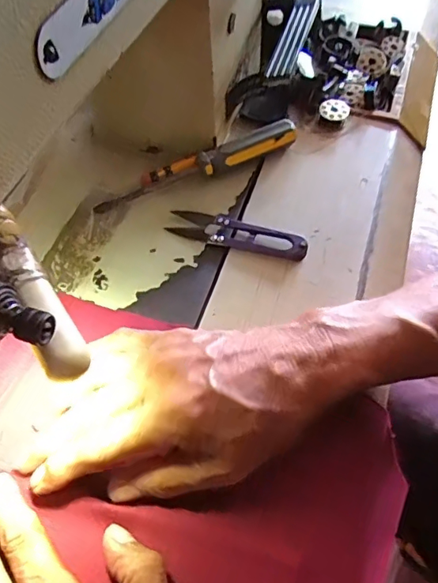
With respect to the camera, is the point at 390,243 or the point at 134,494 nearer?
the point at 134,494

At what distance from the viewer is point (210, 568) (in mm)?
238

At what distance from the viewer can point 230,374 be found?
23.9 cm

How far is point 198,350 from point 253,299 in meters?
0.092

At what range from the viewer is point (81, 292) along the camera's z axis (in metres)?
0.334

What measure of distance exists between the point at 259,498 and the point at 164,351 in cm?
8.9

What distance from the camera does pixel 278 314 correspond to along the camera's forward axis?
329 millimetres

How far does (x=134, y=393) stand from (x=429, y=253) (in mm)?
1267

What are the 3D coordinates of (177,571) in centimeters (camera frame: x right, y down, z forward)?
(-2.0, 13.4, 23.9)

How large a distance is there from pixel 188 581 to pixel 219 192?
0.258 meters

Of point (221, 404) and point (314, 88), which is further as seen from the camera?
point (314, 88)

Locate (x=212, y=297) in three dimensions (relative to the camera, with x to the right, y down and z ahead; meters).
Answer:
(-0.005, 0.004, 0.333)

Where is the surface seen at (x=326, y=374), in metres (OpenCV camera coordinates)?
(0.053, 0.041, 0.247)

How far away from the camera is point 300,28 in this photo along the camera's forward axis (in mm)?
411

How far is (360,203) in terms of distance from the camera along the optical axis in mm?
383

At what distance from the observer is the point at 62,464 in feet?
0.785

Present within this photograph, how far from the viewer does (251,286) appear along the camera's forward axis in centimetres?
33.8

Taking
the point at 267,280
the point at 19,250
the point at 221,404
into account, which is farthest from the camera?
the point at 267,280

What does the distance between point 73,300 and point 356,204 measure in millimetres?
221

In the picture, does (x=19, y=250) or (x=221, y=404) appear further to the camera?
(x=221, y=404)

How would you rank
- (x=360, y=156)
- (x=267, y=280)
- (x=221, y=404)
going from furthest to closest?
1. (x=360, y=156)
2. (x=267, y=280)
3. (x=221, y=404)

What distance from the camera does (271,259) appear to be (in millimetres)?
350

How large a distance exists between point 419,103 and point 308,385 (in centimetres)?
33.4
